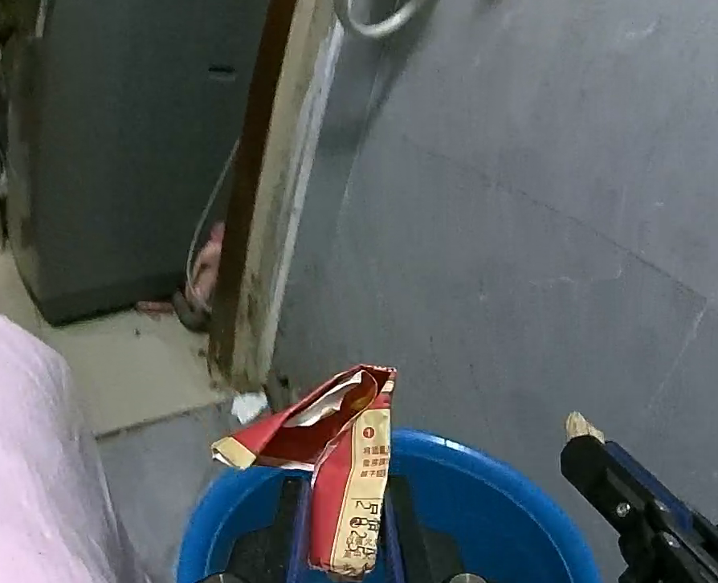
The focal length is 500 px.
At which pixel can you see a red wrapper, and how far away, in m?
(348, 466), 0.113 m

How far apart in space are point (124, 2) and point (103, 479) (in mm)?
887

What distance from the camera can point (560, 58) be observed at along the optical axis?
53.9 centimetres

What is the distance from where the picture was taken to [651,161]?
0.478 metres

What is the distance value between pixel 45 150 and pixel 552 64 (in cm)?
87.6

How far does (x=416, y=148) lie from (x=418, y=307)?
0.818 feet

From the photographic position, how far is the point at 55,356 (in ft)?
0.861

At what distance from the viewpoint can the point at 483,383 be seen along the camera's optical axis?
0.688m

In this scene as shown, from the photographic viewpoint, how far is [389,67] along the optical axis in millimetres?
747

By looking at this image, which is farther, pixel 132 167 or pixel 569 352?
pixel 132 167

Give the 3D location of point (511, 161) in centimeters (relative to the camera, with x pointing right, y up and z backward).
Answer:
(20.1, 17.7, -61.7)

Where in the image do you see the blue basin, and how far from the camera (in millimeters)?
[528, 508], 323 millimeters

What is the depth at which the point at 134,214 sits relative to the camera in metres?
0.999

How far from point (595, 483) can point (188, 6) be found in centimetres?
105.3

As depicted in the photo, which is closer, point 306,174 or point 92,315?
point 306,174

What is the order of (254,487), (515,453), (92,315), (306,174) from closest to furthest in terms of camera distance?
(254,487) < (515,453) < (306,174) < (92,315)

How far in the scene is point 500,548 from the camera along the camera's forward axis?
0.335 metres

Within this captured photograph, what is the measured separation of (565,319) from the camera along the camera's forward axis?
0.583m

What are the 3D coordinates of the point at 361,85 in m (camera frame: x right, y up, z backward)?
(0.006, 0.340, -0.761)
